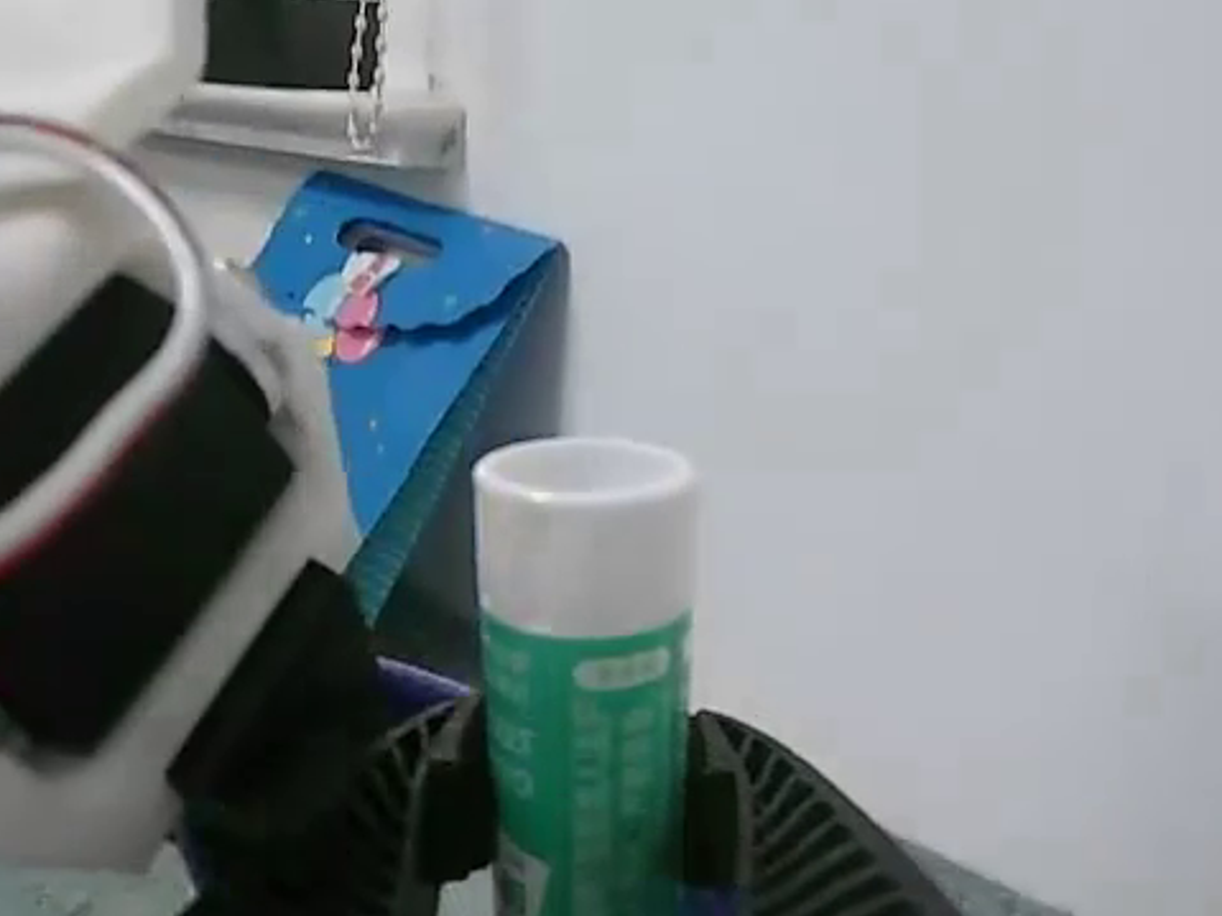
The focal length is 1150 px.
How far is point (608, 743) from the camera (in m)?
0.105
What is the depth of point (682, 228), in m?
0.486
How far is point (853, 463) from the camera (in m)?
0.462
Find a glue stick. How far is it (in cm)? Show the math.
Location: (585, 896)
Opposite edges: (495, 782), (684, 776)
Apparent span = √((684 - 495)² + (782 - 776)²) = 189 px
Physical span ≈ 1.8 cm
Distance = focal length × physical span / apparent span = 1150 × 1.8 / 189 = 11.0 cm
